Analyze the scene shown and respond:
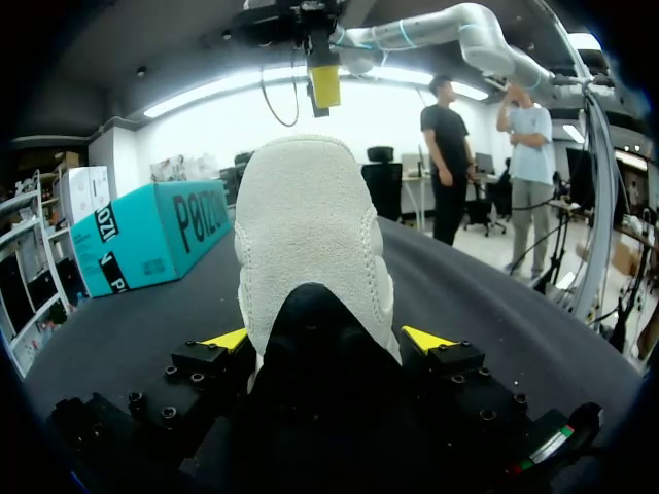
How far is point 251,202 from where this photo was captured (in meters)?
0.076

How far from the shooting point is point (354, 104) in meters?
2.760

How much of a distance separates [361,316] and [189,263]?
1.182ft

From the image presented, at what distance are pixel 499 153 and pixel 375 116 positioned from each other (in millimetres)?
2928

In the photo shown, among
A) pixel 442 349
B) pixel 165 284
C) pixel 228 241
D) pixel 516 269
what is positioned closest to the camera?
pixel 442 349

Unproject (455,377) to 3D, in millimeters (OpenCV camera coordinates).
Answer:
(44, 43, 57)

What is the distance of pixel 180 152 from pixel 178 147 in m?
0.104

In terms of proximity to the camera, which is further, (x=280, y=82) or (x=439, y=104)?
(x=280, y=82)

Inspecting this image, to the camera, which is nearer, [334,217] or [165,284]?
[334,217]

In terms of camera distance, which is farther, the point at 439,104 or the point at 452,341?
the point at 439,104

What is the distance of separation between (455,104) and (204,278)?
471.5 centimetres

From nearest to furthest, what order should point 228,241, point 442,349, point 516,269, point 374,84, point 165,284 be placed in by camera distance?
point 442,349 < point 165,284 < point 228,241 < point 516,269 < point 374,84

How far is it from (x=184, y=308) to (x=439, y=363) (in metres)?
0.251

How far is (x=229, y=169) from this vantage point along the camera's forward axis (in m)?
2.433

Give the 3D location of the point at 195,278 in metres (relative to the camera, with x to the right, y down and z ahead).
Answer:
(-0.206, 0.040, 0.286)

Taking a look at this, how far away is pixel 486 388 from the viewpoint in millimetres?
47

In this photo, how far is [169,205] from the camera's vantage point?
277mm

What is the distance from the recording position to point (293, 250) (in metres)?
0.073

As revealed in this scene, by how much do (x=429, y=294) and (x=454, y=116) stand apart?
1.420 metres

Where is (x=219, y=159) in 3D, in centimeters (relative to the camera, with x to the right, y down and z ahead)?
(-159.6, -135.8, 265.8)

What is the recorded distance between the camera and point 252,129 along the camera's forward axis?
262.1 centimetres

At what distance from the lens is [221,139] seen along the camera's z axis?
257.6 centimetres

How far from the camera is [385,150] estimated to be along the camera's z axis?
1.849 meters
